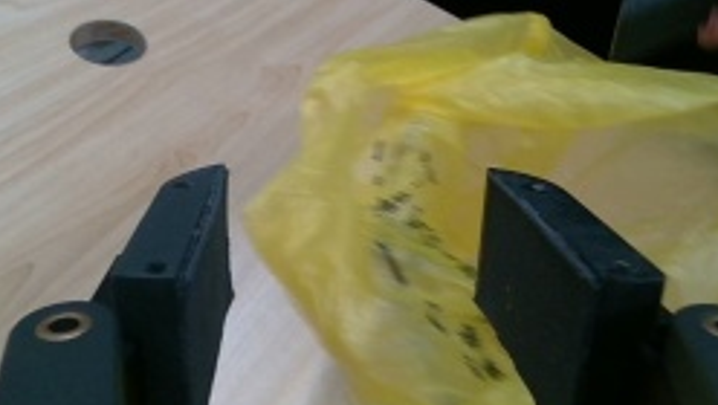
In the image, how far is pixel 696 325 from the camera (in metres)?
0.071

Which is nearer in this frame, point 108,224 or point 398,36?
point 108,224

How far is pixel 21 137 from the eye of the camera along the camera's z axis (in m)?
0.329

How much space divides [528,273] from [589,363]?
0.65 inches

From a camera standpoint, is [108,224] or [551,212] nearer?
[551,212]

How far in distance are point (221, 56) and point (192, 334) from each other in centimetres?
37.5

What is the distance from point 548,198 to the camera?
0.096 meters

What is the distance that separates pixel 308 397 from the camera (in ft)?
0.930

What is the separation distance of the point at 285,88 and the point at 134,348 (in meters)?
0.361

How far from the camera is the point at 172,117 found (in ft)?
1.221

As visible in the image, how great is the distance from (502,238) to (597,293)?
26 millimetres

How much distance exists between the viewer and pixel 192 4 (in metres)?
0.454

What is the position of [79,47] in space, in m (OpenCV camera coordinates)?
(-0.182, -0.101, 0.390)

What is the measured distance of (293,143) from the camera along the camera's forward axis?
38.8cm

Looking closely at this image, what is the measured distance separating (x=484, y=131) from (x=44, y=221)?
0.227 meters

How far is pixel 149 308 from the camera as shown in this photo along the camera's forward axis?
0.232ft

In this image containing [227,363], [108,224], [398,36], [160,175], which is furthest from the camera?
[398,36]

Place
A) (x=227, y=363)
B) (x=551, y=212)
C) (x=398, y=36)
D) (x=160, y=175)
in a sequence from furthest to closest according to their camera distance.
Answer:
(x=398, y=36) > (x=160, y=175) > (x=227, y=363) > (x=551, y=212)

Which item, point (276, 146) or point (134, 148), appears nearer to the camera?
point (134, 148)

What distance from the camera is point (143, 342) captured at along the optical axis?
7.2cm

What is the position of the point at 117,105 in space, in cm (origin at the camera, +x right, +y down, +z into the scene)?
(-14.6, -5.9, 36.6)

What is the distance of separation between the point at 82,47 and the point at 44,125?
7.7cm

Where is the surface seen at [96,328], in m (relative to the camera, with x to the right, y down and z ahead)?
(-0.029, 0.014, 0.066)
